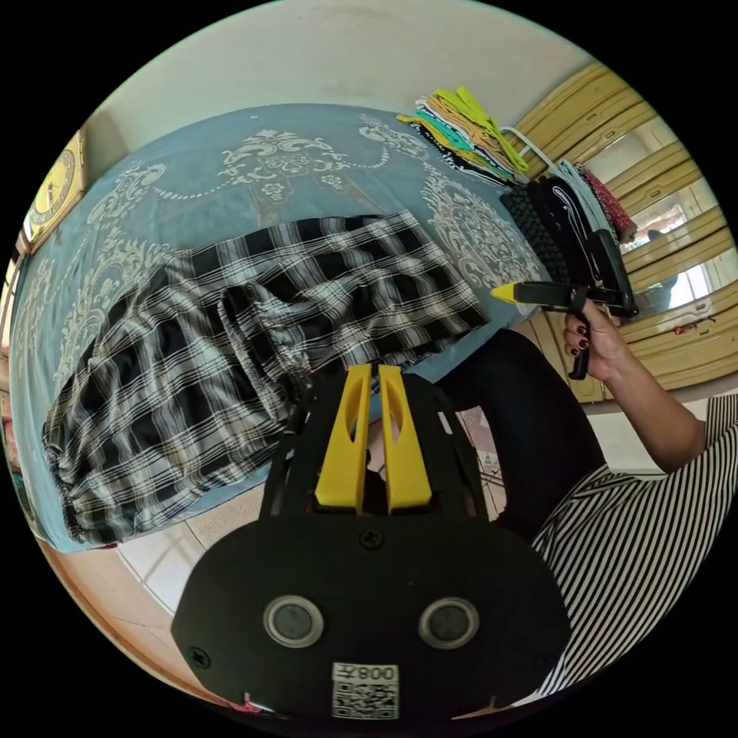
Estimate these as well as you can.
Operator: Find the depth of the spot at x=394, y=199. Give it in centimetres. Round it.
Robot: It's 50 cm away.
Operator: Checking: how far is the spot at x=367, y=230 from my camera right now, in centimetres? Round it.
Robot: 42 cm.
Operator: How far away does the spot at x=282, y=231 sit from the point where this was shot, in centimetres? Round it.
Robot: 36 cm or so.
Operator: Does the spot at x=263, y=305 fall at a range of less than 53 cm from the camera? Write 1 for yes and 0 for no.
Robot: 1
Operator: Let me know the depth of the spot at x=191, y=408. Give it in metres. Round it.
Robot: Approximately 0.25 m.
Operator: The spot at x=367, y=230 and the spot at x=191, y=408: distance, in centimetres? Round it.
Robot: Roughly 49 cm in a straight line.
